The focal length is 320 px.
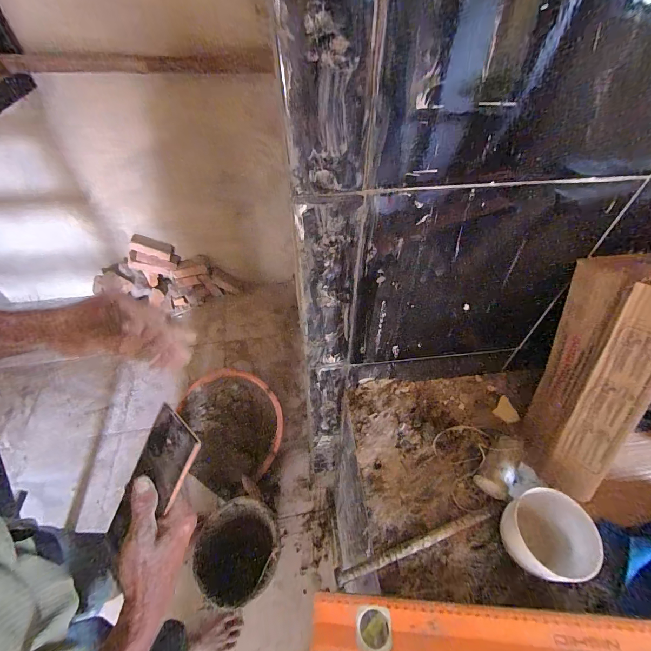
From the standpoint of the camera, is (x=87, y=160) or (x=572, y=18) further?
(x=87, y=160)

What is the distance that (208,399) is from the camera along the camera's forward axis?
1.323 meters

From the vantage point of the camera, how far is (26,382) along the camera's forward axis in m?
1.484

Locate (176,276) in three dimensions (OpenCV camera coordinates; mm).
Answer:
(-763, -253, 1635)

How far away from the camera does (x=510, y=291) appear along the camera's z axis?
44.7 cm

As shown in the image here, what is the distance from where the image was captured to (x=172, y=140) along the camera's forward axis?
1.237 meters

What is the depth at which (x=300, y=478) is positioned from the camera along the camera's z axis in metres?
1.188

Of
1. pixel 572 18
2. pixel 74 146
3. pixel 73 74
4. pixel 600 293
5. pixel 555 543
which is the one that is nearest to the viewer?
pixel 572 18

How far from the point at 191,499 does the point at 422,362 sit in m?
1.012

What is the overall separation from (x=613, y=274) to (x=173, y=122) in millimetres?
1390

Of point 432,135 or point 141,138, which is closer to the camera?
point 432,135

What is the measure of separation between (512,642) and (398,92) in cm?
54.8

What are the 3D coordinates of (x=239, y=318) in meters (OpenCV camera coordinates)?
(-0.443, -0.035, 1.650)

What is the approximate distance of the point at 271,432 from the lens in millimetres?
1235

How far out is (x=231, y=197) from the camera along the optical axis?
145.0 centimetres

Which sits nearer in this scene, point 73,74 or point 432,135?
point 432,135

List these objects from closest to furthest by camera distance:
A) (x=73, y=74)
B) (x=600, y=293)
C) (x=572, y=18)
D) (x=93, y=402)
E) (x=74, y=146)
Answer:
(x=572, y=18)
(x=600, y=293)
(x=73, y=74)
(x=74, y=146)
(x=93, y=402)

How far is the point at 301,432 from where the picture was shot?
1273 mm

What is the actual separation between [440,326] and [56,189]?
163.3 centimetres

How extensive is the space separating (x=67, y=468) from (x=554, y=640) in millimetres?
1577

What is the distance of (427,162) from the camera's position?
291 millimetres

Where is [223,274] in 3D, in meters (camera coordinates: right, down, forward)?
(-0.539, -0.269, 1.678)

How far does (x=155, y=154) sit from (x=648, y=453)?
5.505ft
